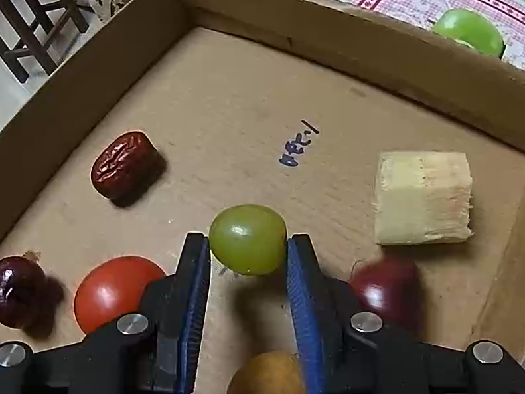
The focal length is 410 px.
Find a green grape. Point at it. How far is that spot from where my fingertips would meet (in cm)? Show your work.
Where the fingertips would meet: at (247, 252), depth ~ 12.9 cm
Green grape: at (245, 236), depth ~ 11.5 cm
Forward = object depth - fingertip depth = 11.5 - 12.9 = -1.4 cm
Right of the fingertips ~ 0.0 cm
Down from the fingertips ~ -0.9 cm
Total distance = sqrt(forward**2 + right**2 + down**2) = sqrt((-1.4)**2 + 0.0**2 + (-0.9)**2) = 1.7 cm
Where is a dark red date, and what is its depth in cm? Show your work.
Location: (124, 167)
Edge pixels: (99, 193), (150, 142)
Apparent size = sqrt((150 - 99)**2 + (193 - 142)**2) = 72 px
Physical size ~ 3.0 cm
Distance = focal length * physical size / apparent size = 410 * 3.0 / 72 = 17.1 cm
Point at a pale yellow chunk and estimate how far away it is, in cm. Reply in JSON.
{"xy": [423, 197], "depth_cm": 11.6}
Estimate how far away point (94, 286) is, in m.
0.12
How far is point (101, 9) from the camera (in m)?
1.64
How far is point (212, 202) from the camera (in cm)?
15.9
